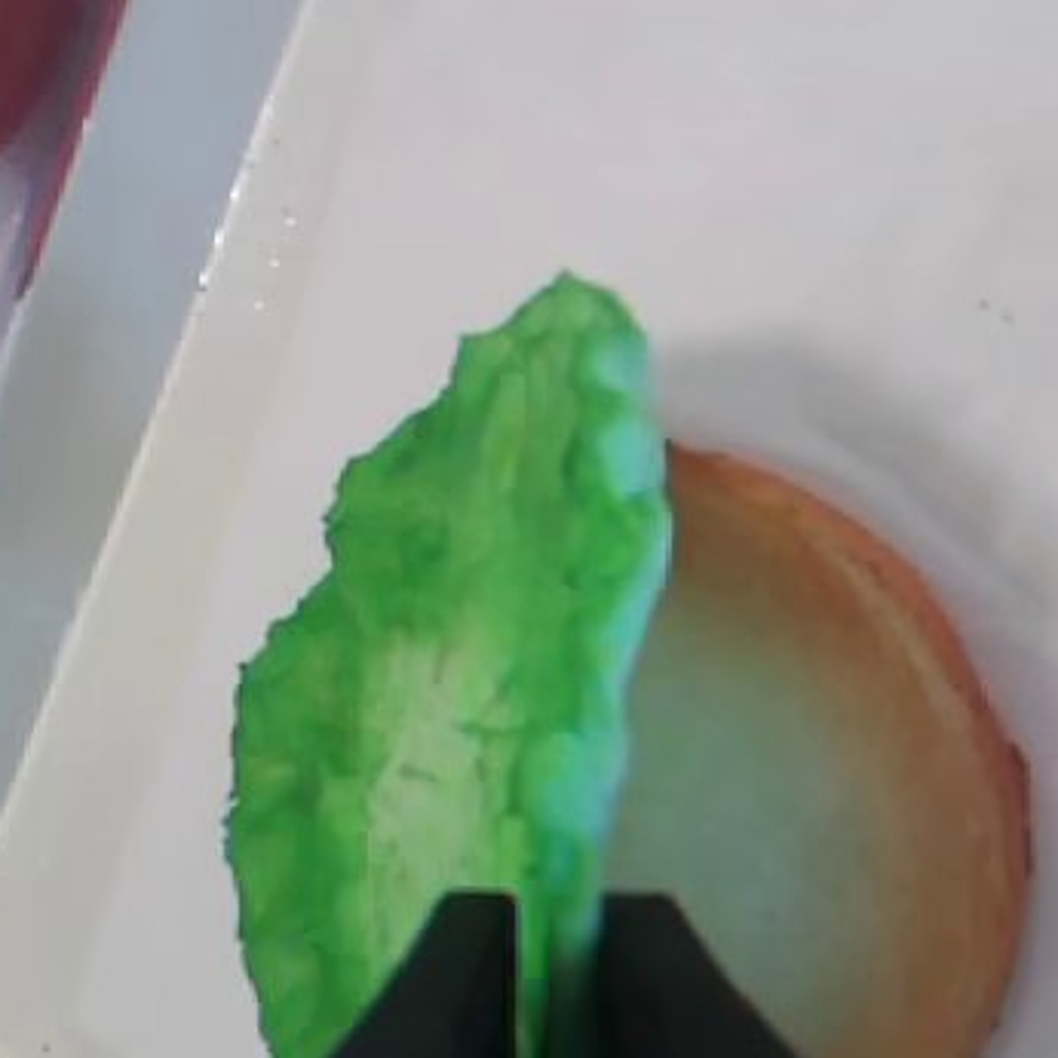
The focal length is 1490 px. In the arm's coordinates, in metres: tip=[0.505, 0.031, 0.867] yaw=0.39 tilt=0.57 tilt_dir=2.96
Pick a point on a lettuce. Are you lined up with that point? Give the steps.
Lettuce: pixel (443, 768)
Where the gripper would land: (552, 993)
Gap right in the picture ≈ -0.016 m
Gap up in the picture ≈ 0.016 m
Picture right, in the arm's axes = (cos(yaw), sin(yaw)) = (cos(0.39), sin(0.39)) = (0.925, 0.380)
Picture up, in the arm's axes = (-sin(yaw), cos(yaw)) = (-0.380, 0.925)
Move = gap right × picture right + gap up × picture up = -0.016 × (0.925, 0.380) + 0.016 × (-0.380, 0.925) = (-0.021, 0.009) m
New position = tip + move = (0.505, 0.031) + (-0.021, 0.009) = (0.484, 0.040) m
Distance to move = √((-0.021)² + 0.009²) = 0.023 m
Lined up (within 0.02 m)? 0.023 ≥ 0.02, so no
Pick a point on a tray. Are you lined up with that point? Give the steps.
Tray: pixel (62, 921)
Where the gripper would land: (552, 993)
Gap right in the picture ≈ -0.139 m
Gap up in the picture ≈ -0.027 m (as if seen from straight overhead; perspective puts the point's pixel above the landing spot)
Picture right, in the arm's axes = (cos(yaw), sin(yaw)) = (cos(0.39), sin(0.39)) = (0.925, 0.380)
Picture up, in the arm's axes = (-sin(yaw), cos(yaw)) = (-0.380, 0.925)
Move = gap right × picture right + gap up × picture up = -0.139 × (0.925, 0.380) + (-0.027) × (-0.380, 0.925) = (-0.118, -0.078) m
New position = tip + move = (0.505, 0.031) + (-0.118, -0.078) = (0.387, -0.047) m
Distance to move = √((-0.118)² + (-0.078)²) = 0.141 m
Lined up (within 0.02 m)? 0.141 ≥ 0.02, so no
